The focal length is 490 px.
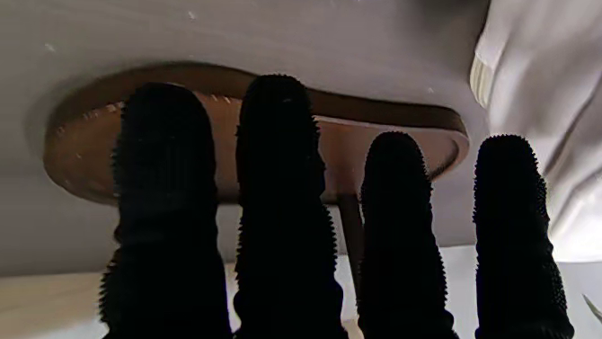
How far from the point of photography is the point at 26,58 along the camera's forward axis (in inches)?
7.31

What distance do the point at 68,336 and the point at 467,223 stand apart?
391mm

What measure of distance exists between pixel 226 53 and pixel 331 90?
0.06 meters

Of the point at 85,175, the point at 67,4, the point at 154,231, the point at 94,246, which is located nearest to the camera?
the point at 154,231

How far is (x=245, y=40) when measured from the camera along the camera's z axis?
0.635 ft

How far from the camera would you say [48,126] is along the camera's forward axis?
0.23 meters

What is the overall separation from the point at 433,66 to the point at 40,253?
0.31m

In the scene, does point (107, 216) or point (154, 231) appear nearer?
point (154, 231)

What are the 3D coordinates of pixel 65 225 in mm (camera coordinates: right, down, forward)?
(-145, 34, 337)

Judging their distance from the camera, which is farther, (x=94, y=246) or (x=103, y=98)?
(x=94, y=246)

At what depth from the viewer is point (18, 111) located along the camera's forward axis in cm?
21.5

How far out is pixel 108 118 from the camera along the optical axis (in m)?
0.21

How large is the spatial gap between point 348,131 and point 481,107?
8.5 centimetres

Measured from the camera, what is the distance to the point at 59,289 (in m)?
0.44

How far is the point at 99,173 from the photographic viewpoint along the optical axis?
0.848ft

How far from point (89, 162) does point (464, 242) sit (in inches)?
19.90

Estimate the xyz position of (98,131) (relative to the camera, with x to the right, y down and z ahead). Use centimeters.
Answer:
(-8.3, -1.7, 22.0)

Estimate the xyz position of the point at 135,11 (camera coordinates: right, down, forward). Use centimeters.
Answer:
(-5.5, -5.4, 17.1)

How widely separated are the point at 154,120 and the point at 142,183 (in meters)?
0.01

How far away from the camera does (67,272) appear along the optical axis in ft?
1.43

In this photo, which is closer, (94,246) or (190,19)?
(190,19)

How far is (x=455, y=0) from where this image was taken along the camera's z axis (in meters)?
0.19

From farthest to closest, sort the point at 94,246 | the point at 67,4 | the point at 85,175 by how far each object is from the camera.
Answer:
the point at 94,246
the point at 85,175
the point at 67,4
